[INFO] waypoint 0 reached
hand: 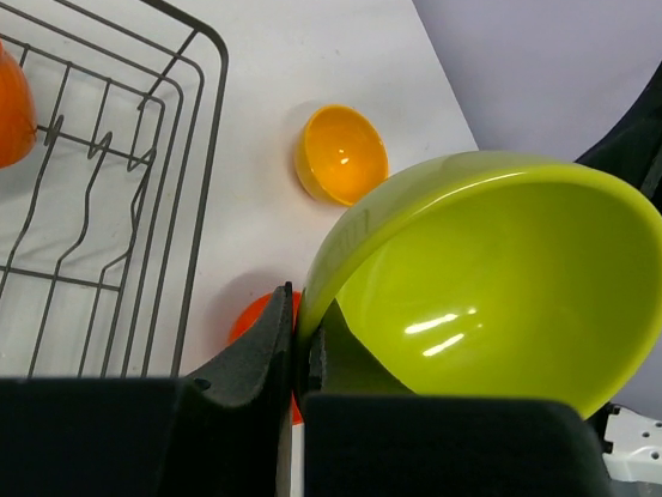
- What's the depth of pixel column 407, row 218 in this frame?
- 4.3 in
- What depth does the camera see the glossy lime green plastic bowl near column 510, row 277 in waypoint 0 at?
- 7.0 in
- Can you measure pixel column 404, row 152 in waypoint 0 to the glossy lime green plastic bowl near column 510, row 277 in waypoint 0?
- 18.9 in
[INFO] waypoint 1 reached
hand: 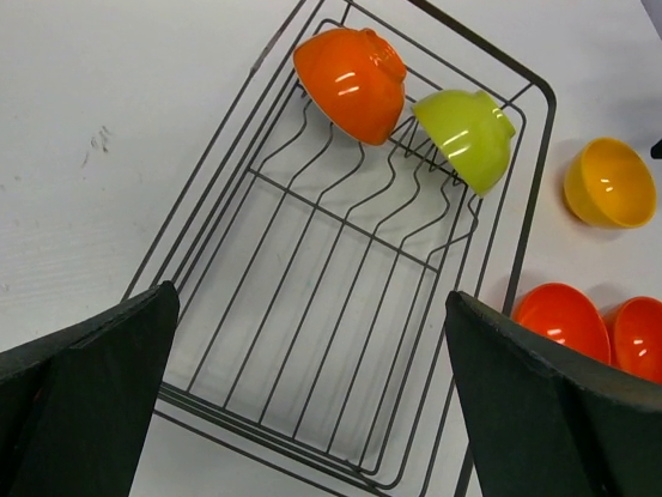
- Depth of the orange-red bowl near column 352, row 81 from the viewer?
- 14.9 in
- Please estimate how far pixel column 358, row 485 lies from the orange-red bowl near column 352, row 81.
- 12.8 in
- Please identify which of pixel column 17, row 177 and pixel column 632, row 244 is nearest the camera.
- pixel column 17, row 177
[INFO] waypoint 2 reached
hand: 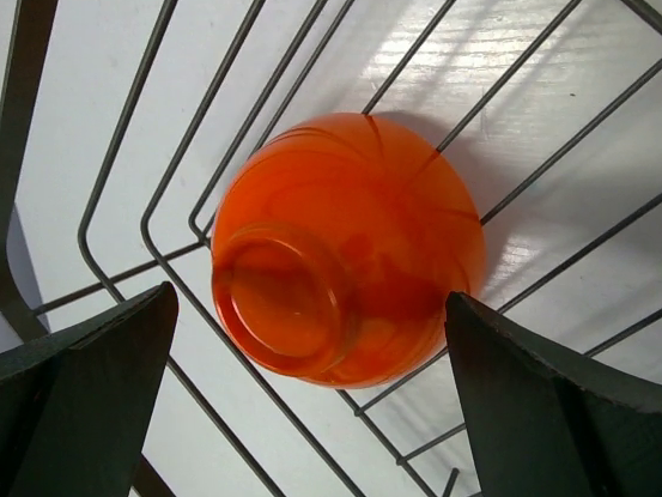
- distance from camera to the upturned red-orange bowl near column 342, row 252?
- 5.4 in
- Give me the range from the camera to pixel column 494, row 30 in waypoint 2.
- 6.6 in
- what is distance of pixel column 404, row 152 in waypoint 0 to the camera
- 25.0 in
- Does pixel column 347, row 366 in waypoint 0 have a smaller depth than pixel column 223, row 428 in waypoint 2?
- yes
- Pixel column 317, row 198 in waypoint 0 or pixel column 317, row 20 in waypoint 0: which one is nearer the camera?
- pixel column 317, row 198 in waypoint 0
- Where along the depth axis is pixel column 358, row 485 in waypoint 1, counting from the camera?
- 14.8 in
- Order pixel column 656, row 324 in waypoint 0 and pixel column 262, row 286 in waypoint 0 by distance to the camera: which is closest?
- pixel column 656, row 324 in waypoint 0
